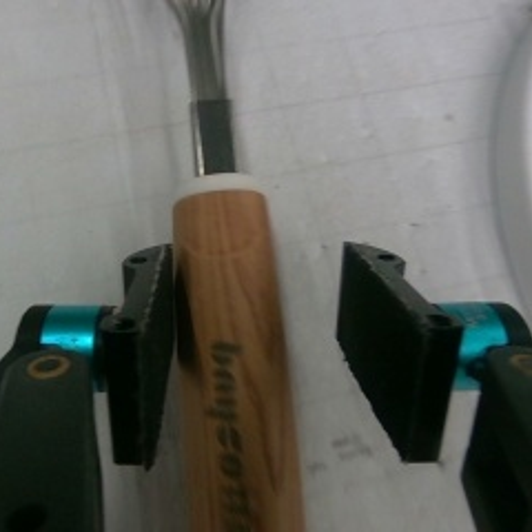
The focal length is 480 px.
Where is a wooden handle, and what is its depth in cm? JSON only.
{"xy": [238, 424], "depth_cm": 7.9}
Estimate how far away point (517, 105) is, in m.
0.131
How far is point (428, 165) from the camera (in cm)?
13.2
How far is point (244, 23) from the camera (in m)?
0.142
